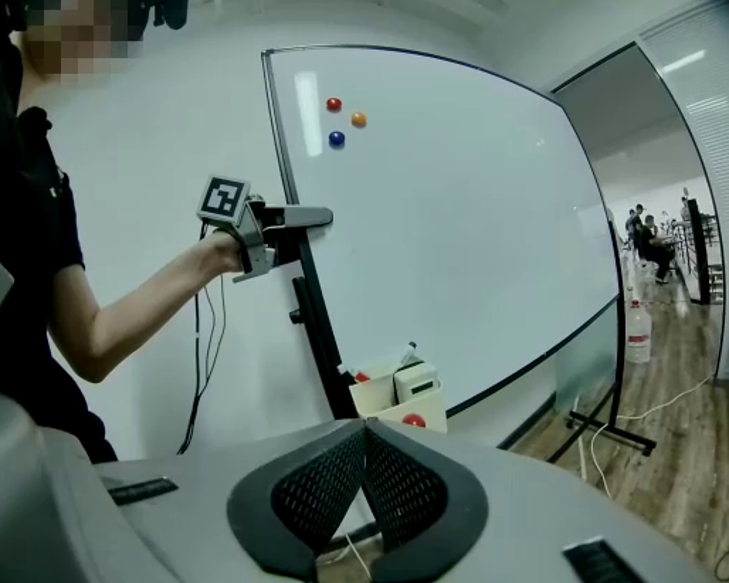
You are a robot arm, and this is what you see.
Question: How far is pixel 209,271 from me, looking through this camera?
[A] 123 mm [B] 266 mm [C] 576 mm
Answer: B

Question: Tell me how far into the scene pixel 216,168 sits, measured from the camera.
[A] 661 mm [B] 1015 mm [C] 1558 mm
Answer: A

Question: need distance pixel 216,168 to pixel 209,311
[A] 164 mm [B] 965 mm [C] 296 mm [D] 534 mm
Answer: D

Question: Which is at less depth: pixel 555,400 or pixel 226,195?
[A] pixel 555,400 [B] pixel 226,195
Answer: B

Question: Tell me which of pixel 538,433 and pixel 209,311 is more distant from the lens.
[A] pixel 209,311 [B] pixel 538,433
Answer: B

Question: Tell me the distance from the viewpoint to pixel 485,413.
[A] 1775 mm [B] 441 mm [C] 885 mm [D] 3563 mm
Answer: C

